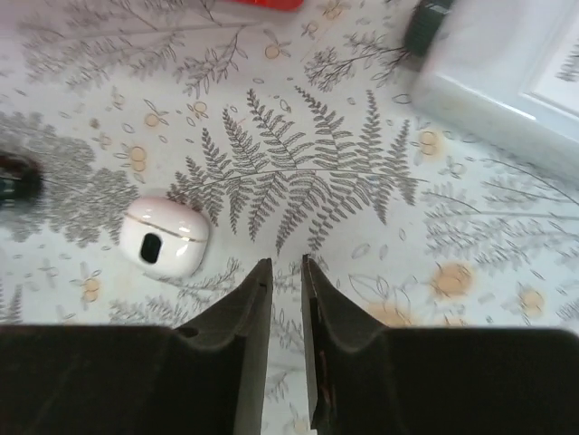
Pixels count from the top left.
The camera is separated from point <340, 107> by 21.1 cm.
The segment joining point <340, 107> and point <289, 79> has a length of 3.6 cm.
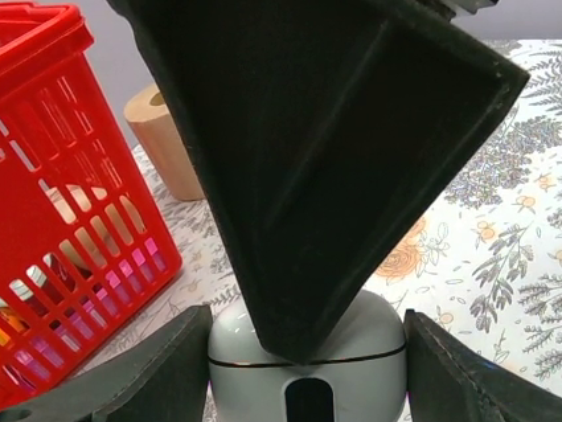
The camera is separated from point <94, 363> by 45.4 cm.
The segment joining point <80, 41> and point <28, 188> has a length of 10.6 cm.
